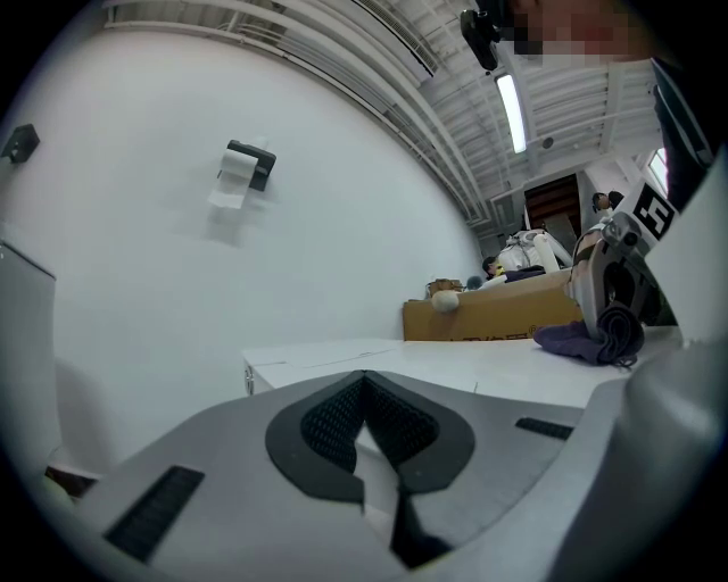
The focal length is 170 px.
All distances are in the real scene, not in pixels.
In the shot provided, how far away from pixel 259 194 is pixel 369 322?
0.668 metres

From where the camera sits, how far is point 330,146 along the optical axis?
799 millimetres

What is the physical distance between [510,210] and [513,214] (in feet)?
0.684

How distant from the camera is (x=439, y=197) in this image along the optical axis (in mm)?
2016

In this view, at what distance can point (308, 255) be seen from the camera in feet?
2.005

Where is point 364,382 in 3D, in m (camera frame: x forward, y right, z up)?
(0.096, 0.000, -0.057)

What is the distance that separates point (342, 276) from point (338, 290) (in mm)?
65

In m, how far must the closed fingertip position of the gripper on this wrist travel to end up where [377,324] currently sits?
0.684

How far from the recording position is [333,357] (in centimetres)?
27.5

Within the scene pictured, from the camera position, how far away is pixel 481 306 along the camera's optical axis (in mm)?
593

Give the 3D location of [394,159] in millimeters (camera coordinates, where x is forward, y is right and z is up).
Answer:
(1329, 267, 1176)

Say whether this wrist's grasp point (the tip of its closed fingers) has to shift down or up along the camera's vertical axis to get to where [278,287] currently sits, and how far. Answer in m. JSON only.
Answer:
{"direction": "up", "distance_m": 0.060}

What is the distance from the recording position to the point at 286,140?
60.9cm

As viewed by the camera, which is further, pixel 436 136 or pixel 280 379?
pixel 436 136

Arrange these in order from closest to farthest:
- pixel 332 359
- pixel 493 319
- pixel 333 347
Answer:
pixel 332 359 → pixel 333 347 → pixel 493 319

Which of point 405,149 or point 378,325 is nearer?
point 378,325

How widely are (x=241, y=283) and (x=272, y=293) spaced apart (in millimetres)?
98

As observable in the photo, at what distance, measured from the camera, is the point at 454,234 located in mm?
2052

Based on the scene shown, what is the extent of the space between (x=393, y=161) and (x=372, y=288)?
123.8cm

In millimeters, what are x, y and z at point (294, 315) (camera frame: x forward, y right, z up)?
(535, -231, -86)

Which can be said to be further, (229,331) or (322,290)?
(322,290)

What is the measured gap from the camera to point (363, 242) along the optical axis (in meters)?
0.825

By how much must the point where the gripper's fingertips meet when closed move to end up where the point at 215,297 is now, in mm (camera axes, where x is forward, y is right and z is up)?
(277, -420, 31)

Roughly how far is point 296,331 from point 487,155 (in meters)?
3.530

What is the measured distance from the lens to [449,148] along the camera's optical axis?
197.6cm

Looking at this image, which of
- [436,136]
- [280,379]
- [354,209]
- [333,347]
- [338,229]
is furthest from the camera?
[436,136]

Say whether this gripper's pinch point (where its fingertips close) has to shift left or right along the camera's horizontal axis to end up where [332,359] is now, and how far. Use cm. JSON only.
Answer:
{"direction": "left", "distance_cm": 5.7}
